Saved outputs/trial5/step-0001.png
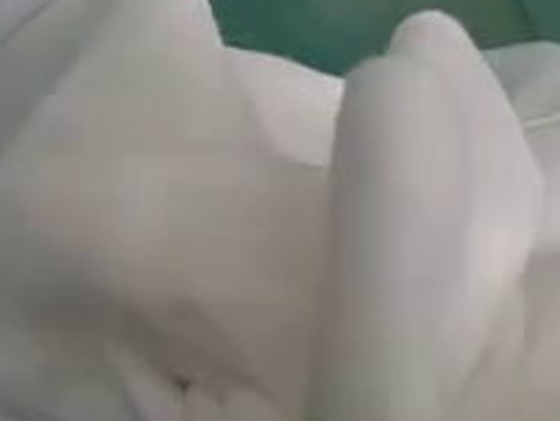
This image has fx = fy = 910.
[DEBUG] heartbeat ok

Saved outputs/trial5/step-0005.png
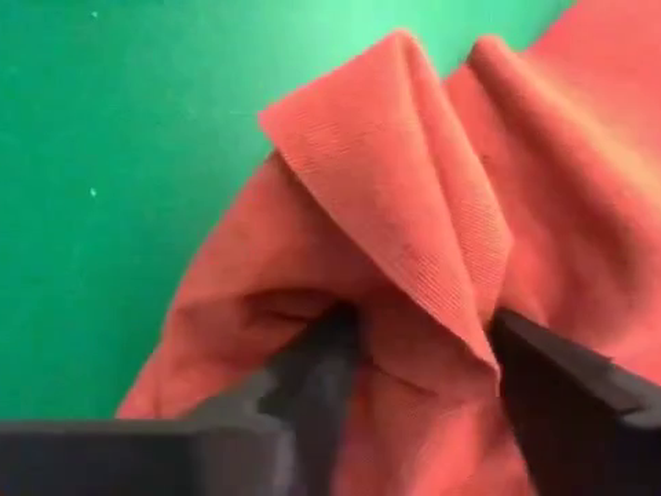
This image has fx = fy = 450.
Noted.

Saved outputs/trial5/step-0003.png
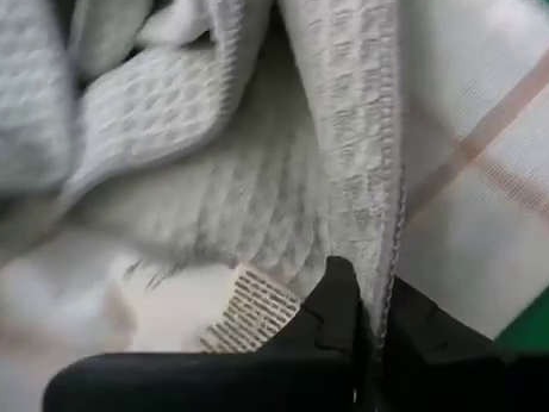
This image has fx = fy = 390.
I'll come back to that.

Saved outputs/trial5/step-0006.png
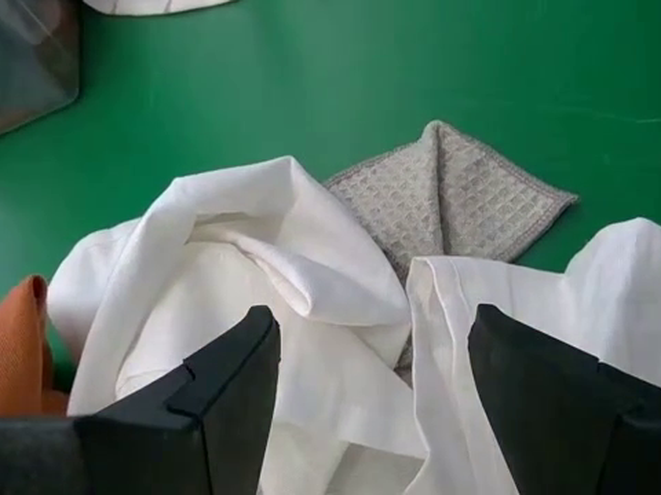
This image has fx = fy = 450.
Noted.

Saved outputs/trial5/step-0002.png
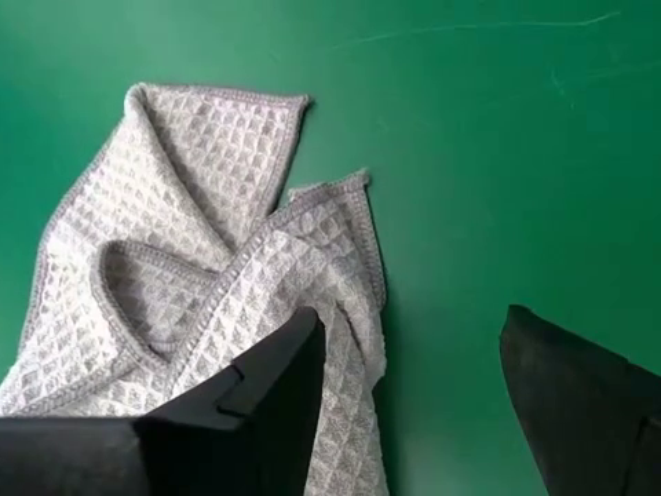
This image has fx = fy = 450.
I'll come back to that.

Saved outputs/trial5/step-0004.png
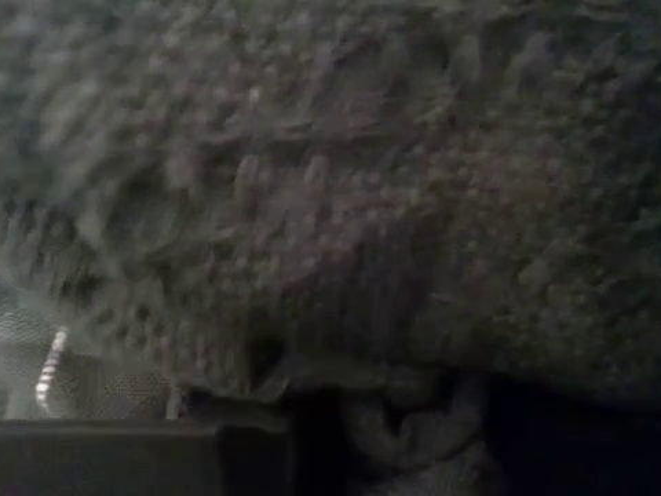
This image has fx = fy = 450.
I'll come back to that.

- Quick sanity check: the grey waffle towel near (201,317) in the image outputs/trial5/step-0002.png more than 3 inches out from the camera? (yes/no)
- yes
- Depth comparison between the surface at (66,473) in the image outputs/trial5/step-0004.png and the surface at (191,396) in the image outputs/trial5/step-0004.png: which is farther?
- the surface at (191,396) in the image outputs/trial5/step-0004.png
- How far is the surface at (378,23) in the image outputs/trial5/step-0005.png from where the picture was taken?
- 4.5 inches
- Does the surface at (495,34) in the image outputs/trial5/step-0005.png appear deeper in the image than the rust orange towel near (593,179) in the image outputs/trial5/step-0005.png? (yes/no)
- yes
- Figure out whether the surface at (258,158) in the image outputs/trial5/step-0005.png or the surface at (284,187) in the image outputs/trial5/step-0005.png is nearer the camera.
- the surface at (284,187) in the image outputs/trial5/step-0005.png
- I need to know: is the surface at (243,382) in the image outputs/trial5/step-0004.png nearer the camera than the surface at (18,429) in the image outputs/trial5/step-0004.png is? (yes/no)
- no
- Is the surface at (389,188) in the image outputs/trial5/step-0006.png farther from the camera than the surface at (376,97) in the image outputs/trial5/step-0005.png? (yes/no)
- yes
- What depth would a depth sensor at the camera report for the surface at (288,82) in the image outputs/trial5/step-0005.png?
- 4.5 inches
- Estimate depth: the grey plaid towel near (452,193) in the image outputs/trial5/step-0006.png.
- 8.6 inches
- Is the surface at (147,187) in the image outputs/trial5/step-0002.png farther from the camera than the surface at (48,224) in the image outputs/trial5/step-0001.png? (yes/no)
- yes
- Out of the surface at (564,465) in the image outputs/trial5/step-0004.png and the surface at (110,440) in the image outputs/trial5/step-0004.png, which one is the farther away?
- the surface at (564,465) in the image outputs/trial5/step-0004.png
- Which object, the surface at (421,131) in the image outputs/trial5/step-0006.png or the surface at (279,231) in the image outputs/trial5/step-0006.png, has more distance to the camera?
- the surface at (421,131) in the image outputs/trial5/step-0006.png
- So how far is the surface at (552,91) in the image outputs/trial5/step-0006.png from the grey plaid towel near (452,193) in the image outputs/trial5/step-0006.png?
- 3.4 inches
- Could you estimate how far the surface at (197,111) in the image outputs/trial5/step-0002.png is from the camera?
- 8.4 inches
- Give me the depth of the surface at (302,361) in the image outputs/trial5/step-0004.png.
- 2.5 inches
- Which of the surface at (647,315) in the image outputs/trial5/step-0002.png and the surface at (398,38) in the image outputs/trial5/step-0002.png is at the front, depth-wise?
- the surface at (647,315) in the image outputs/trial5/step-0002.png
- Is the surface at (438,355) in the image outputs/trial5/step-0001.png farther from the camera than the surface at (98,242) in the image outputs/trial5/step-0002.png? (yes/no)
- no
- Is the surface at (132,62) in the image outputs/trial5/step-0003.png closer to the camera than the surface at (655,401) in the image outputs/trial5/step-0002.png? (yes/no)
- no
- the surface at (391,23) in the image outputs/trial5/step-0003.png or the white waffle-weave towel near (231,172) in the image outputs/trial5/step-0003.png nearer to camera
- the surface at (391,23) in the image outputs/trial5/step-0003.png
